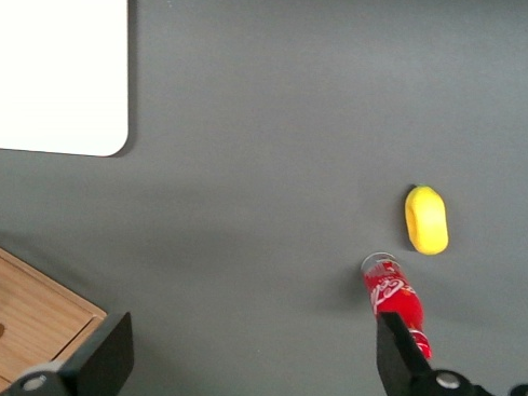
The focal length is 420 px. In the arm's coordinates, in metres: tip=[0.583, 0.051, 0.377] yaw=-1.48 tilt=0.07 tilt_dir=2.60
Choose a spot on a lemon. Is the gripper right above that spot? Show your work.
Lemon: pixel (425, 212)
Where the gripper would land: (282, 163)
Offset right in the picture ~ 0.169 m
Offset up in the picture ~ -0.054 m
Picture right, in the arm's axes = (cos(yaw), sin(yaw)) = (cos(-1.48), sin(-1.48)) = (0.091, -0.996)
Picture up, in the arm's axes = (-sin(yaw), cos(yaw)) = (0.996, 0.091)
Move = offset right * picture right + offset up * picture up = 0.169 * (0.091, -0.996) + (-0.054) * (0.996, 0.091) = (-0.038, -0.173) m
Goal = tip + move = (0.583, 0.051) + (-0.038, -0.173) = (0.545, -0.122) m
Length of the move = sqrt((-0.038)**2 + (-0.173)**2) = 0.177 m
Lined up (within 0.02 m)? 0.177 >= 0.02, so no
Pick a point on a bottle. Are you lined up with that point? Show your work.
Bottle: pixel (392, 295)
Where the gripper would land: (282, 163)
Offset right in the picture ~ 0.119 m
Offset up in the picture ~ -0.128 m
Picture right, in the arm's axes = (cos(yaw), sin(yaw)) = (cos(-1.48), sin(-1.48)) = (0.091, -0.996)
Picture up, in the arm's axes = (-sin(yaw), cos(yaw)) = (0.996, 0.091)
Move = offset right * picture right + offset up * picture up = 0.119 * (0.091, -0.996) + (-0.128) * (0.996, 0.091) = (-0.117, -0.130) m
Goal = tip + move = (0.583, 0.051) + (-0.117, -0.130) = (0.466, -0.079) m
Length of the move = sqrt((-0.117)**2 + (-0.130)**2) = 0.175 m
Lined up (within 0.02 m)? 0.175 >= 0.02, so no
